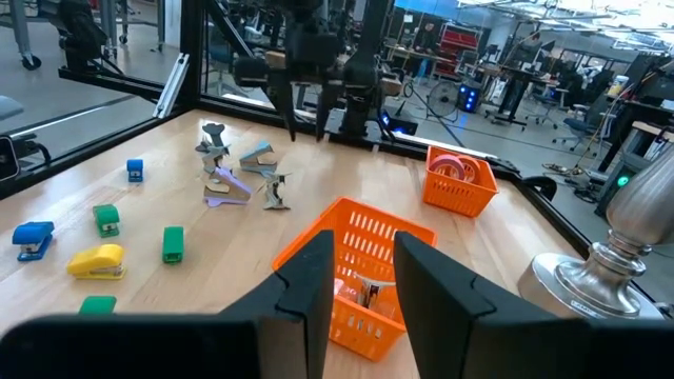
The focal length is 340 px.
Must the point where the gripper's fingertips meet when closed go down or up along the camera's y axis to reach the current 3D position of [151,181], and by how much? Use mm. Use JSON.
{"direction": "up", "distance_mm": 28}

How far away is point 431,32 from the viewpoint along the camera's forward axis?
3.555m

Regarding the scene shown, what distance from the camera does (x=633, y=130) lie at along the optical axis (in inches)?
135.38

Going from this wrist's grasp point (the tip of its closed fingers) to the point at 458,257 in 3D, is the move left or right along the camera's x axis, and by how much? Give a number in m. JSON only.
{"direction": "right", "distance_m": 0.145}

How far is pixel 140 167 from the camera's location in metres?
0.421

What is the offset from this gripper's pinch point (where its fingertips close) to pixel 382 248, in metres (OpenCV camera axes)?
(0.041, 0.047, 0.261)

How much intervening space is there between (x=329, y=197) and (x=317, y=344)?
42.5 centimetres

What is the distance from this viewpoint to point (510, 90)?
3877 millimetres

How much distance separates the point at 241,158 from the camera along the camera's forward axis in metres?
0.526

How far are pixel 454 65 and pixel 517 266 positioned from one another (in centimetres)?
371.7

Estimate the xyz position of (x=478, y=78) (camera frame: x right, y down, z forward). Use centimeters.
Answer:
(162.5, -125.5, 383.6)

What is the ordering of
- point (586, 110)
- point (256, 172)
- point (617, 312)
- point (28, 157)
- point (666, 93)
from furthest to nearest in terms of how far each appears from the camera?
point (586, 110) > point (666, 93) > point (256, 172) > point (28, 157) > point (617, 312)

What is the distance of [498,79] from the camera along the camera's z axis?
387.1 cm

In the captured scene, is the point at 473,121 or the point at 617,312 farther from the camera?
the point at 473,121

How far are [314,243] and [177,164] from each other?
1.499 feet

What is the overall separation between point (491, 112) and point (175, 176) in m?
4.204

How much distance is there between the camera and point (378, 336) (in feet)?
0.809

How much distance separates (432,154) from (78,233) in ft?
1.746

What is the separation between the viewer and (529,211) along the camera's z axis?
24.19 inches

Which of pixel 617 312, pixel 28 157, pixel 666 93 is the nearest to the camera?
pixel 617 312

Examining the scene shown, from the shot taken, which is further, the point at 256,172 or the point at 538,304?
the point at 256,172

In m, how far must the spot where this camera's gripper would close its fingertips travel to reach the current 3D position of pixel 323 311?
0.034

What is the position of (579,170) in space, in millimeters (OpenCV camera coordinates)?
(2533, -198, 3492)

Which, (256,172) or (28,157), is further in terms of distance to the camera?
(256,172)

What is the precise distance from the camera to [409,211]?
511mm

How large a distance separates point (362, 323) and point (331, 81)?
315mm

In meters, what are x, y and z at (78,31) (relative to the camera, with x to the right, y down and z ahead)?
(-0.517, -0.319, 0.679)
